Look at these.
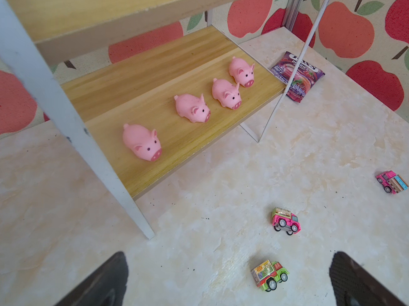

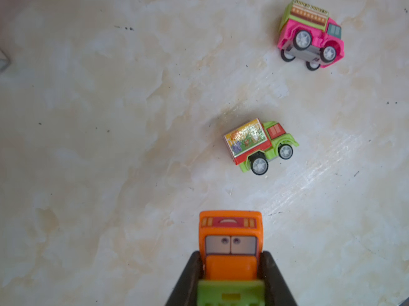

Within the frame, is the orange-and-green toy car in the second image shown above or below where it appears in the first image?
Above
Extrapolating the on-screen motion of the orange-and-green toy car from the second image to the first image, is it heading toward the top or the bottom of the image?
The bottom
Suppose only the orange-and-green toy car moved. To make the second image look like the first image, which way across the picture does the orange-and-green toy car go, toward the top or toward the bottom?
Toward the bottom
